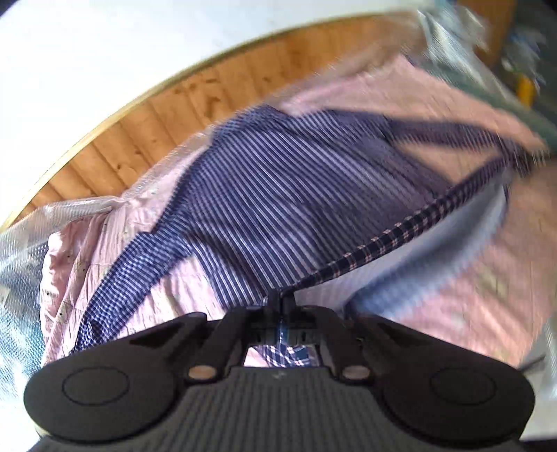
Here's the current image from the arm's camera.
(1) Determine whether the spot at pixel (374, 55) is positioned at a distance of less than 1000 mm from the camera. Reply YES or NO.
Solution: YES
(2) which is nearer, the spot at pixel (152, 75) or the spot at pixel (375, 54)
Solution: the spot at pixel (152, 75)
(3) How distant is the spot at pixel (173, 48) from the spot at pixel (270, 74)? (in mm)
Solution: 259 mm
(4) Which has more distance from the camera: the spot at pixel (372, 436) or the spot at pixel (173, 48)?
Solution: the spot at pixel (173, 48)
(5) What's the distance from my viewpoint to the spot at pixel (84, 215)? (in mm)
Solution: 529 mm
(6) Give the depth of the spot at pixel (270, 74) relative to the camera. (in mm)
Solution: 574 mm
